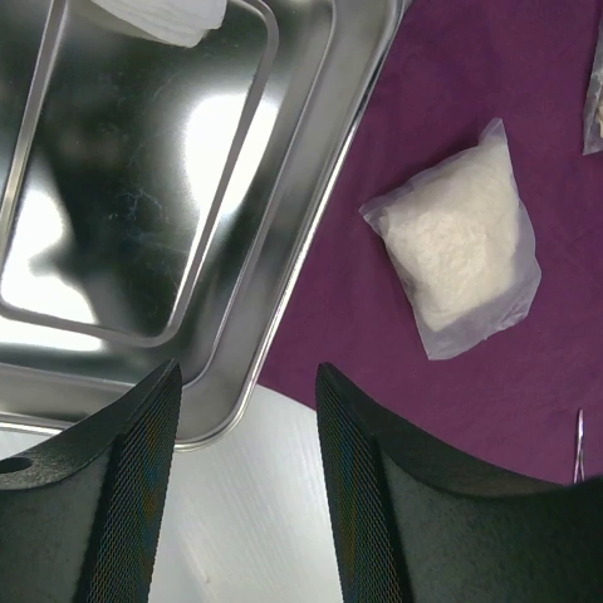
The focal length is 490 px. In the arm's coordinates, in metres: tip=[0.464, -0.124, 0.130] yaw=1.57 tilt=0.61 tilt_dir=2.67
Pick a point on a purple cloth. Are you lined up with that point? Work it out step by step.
Purple cloth: at (470, 62)
Spot straight below the gripper: (180, 275)
Error right in the image ≈ 0.157 m
Error up in the image ≈ 0.108 m
Image right, in the arm's axes = (cos(yaw), sin(yaw)) = (cos(1.57), sin(1.57)) = (0.001, 1.000)
Image up, in the arm's axes = (-sin(yaw), cos(yaw)) = (-1.000, 0.001)
Move = error right × image right + error up × image up = 0.157 × (0.001, 1.000) + 0.108 × (-1.000, 0.001) = (-0.108, 0.157) m
New position = tip + move = (0.464, -0.124) + (-0.108, 0.157) = (0.356, 0.033) m
Length of the move = √((-0.108)² + 0.157²) = 0.191 m
Lined up (within 0.02 m)? 0.191 ≥ 0.02, so no
